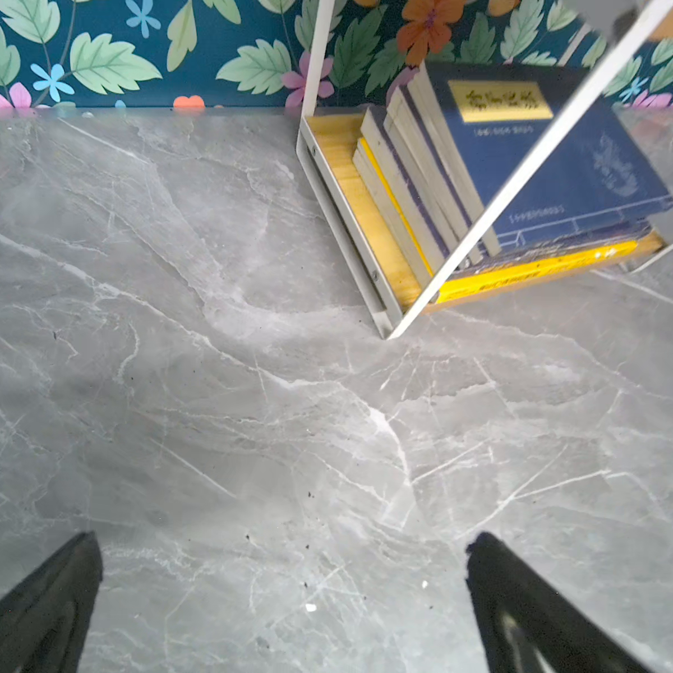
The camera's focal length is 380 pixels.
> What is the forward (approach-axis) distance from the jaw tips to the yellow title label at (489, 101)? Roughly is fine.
Around 0.24 m forward.
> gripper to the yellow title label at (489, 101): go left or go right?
Right for the yellow title label at (489, 101).
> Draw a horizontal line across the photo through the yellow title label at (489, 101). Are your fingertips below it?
Yes.
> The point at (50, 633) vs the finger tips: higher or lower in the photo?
In the photo, the point at (50, 633) appears lower than the finger tips.
